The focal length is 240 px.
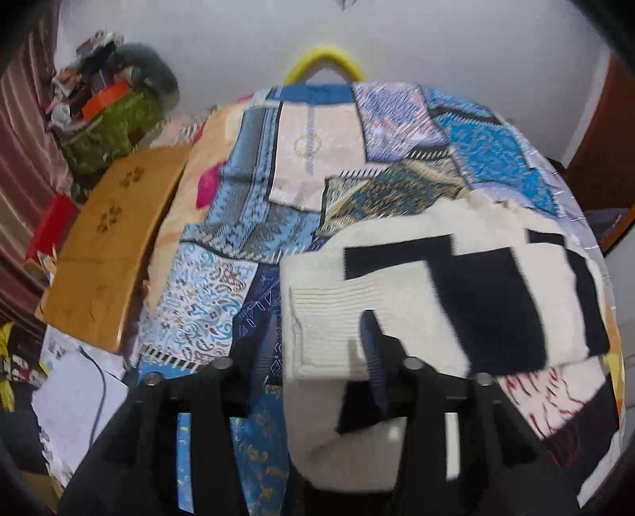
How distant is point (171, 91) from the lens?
989 mm

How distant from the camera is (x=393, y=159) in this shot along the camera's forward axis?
16.11 inches

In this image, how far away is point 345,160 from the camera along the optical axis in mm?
416

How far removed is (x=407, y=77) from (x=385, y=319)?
4.597 ft

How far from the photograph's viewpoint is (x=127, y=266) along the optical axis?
1.083 feet

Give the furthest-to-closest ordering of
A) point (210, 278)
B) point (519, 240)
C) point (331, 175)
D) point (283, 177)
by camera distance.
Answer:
point (331, 175)
point (283, 177)
point (210, 278)
point (519, 240)

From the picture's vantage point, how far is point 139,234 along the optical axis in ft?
1.197

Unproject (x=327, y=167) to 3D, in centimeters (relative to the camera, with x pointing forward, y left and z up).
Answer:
(41.8, -1.7, 15.9)

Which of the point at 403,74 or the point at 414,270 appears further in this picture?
the point at 403,74

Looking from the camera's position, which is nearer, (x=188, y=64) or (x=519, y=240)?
(x=519, y=240)

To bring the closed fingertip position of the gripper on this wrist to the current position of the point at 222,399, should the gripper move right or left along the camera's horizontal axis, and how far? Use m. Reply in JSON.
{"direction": "left", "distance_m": 0.030}

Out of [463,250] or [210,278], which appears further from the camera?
[210,278]

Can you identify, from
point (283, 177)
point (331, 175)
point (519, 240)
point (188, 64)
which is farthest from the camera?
point (188, 64)

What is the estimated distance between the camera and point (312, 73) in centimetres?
102.3

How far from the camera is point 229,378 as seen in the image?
0.074m

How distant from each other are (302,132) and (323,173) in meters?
0.104

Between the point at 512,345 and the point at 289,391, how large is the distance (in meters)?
0.175

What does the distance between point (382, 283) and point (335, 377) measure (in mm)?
80

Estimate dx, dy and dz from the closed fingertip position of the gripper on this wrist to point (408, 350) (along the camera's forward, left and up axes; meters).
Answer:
(0.021, -0.063, -0.031)

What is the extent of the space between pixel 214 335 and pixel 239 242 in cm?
12.7

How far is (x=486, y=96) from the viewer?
3.287 feet

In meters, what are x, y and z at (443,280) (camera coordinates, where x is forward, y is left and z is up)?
(0.179, -0.101, -0.020)

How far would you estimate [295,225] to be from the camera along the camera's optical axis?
0.355 meters

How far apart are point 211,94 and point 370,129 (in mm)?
1184

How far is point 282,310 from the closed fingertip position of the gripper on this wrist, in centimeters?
6.8

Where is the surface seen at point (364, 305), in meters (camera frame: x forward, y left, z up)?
(0.177, -0.035, -0.037)

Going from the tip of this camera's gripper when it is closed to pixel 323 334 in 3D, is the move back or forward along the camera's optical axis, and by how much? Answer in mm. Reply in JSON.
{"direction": "forward", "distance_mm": 31}
